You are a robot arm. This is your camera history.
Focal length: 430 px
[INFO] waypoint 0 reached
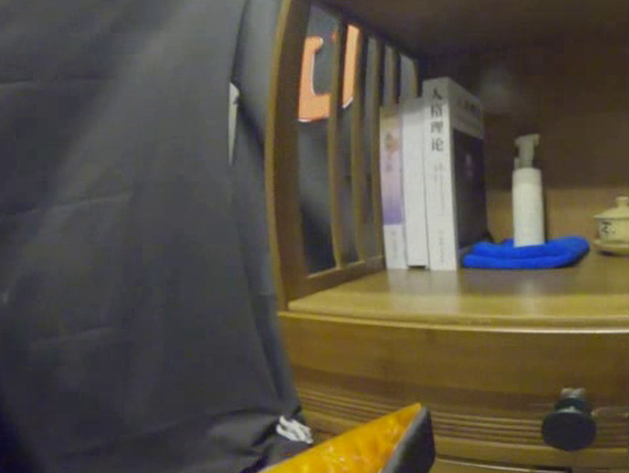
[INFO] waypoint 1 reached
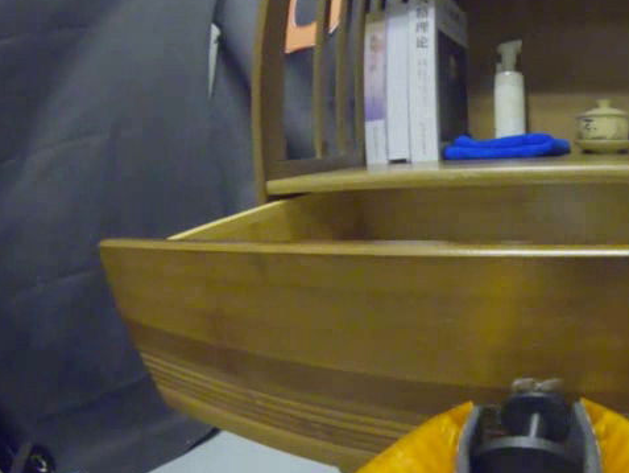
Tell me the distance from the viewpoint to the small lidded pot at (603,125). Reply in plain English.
0.475 m, roughly.
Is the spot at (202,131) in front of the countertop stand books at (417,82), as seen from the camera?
no
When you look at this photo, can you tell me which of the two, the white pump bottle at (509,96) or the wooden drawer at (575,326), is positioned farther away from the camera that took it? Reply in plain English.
The white pump bottle lies farther out.
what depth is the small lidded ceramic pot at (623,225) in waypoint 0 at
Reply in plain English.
Maybe 0.447 m.
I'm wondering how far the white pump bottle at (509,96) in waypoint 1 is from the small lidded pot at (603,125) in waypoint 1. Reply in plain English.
approx 0.149 m
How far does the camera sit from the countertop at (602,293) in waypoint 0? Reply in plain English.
0.287 m from the camera.
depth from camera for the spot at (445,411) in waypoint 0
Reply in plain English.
Estimated at 0.294 m.
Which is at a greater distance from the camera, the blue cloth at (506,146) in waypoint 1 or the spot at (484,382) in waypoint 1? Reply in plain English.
The blue cloth at (506,146) in waypoint 1 is farther.
